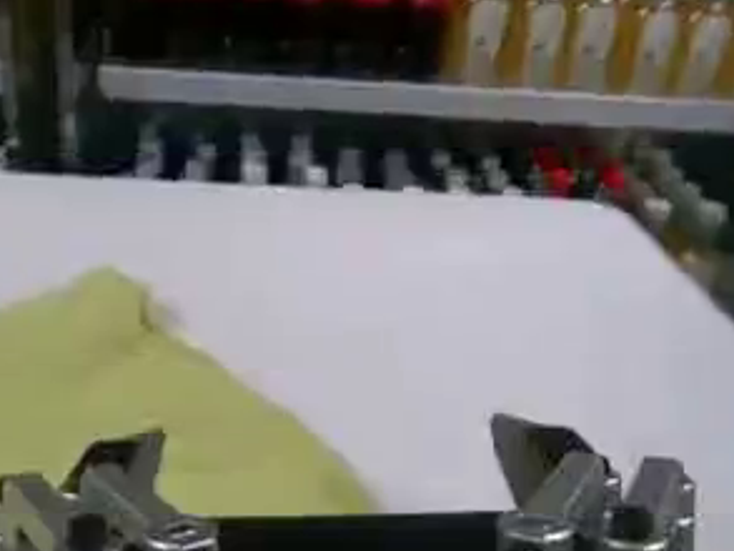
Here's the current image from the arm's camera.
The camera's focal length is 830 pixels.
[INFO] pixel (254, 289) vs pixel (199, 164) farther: pixel (199, 164)
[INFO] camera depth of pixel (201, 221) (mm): 513
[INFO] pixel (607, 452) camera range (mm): 364
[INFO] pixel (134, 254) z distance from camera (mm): 466
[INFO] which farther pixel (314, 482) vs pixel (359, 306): pixel (359, 306)
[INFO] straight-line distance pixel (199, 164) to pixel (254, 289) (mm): 752
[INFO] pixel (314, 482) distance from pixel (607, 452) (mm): 132
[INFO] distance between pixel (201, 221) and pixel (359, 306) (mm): 129
